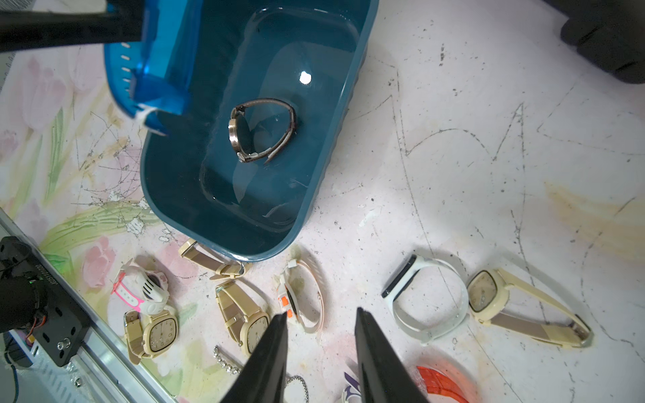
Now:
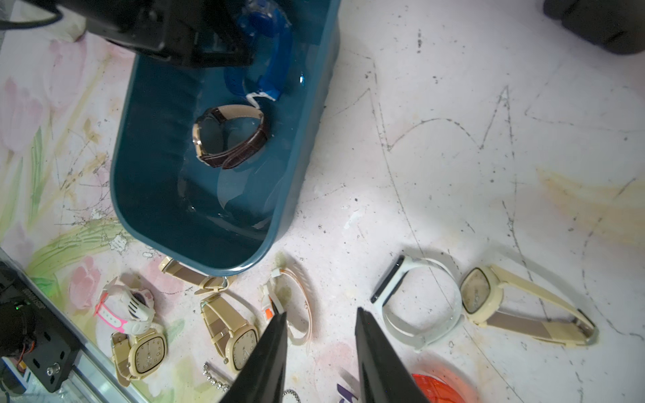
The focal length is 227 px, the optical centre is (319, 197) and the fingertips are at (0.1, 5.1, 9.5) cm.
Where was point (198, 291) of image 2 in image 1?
[213, 277]
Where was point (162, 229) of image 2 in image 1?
[187, 214]
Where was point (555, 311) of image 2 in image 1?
[554, 315]
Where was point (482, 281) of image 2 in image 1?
[488, 283]
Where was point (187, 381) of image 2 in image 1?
[197, 362]
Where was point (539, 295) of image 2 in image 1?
[542, 298]
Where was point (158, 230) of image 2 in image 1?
[183, 215]
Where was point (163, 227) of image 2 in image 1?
[187, 213]
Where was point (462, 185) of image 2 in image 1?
[474, 193]
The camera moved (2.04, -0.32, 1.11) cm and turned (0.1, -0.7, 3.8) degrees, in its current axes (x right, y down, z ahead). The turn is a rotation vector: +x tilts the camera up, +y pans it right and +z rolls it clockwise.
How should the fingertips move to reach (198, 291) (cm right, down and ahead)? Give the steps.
Same point in image 1: (213, 277)
Lens distortion: small
With the camera's turn undone = (213, 277) rotated by (-0.1, 0.7, -3.8) degrees = (222, 284)
Shift in x = 222 - 198 = 24 px
Pixels from centre = 222 - 319 = -97 px
Depth = (focal length · move right - pixels from centre · move ahead) / shift = (227 · 2.04 - (-97) · 1.11) / 24 = (463.08 - (-107.67)) / 24 = 570.75 / 24 = 23.8 cm
Right of the camera ≈ -12.7 cm
Down from the camera ≈ 9.3 cm
From the fingertips = (right, down, depth) - fingertips = (-12.7, 9.3, 23.8) - (0.1, 5.1, 9.5) = (-12.8, 4.2, 14.3) cm
Between the fingers? no
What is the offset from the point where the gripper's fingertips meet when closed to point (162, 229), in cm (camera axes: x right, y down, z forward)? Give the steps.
Same point in image 1: (187, 214)
Lens distortion: small
With the camera's turn undone = (187, 214) rotated by (-0.1, 0.7, -3.8) degrees = (192, 223)
Shift in x = 192 - 162 = 30 px
Pixels from centre = 192 - 319 = -127 px
Depth = (focal length · move right - pixels from centre · move ahead) / shift = (227 · 2.04 - (-127) · 1.11) / 30 = (463.08 - (-140.97)) / 30 = 604.05 / 30 = 20.1 cm
Right of the camera = (x - centre x) · depth / focal length = (162 - 319) · 20.1 / 227 = -13.9 cm
Down from the camera = (y - centre y) · depth / focal length = (229 - 197) · 20.1 / 227 = 2.8 cm
From the fingertips = (right, down, depth) - fingertips = (-13.9, 2.8, 20.1) - (0.1, 5.1, 9.5) = (-14.0, -2.3, 10.6) cm
Between the fingers? no
